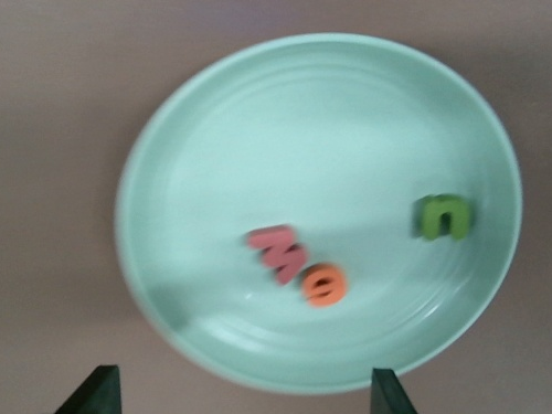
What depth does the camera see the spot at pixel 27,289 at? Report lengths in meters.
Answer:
It's about 0.252 m away.
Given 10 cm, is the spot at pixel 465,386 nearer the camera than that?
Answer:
No.
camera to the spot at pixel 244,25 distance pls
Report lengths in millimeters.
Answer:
Around 198 mm.
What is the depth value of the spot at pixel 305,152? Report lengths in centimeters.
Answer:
It's roughly 21.6 cm from the lens.
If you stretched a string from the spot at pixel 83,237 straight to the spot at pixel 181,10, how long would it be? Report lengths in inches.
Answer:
roughly 5.2 in
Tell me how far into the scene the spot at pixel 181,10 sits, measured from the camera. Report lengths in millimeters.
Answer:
About 195 mm.
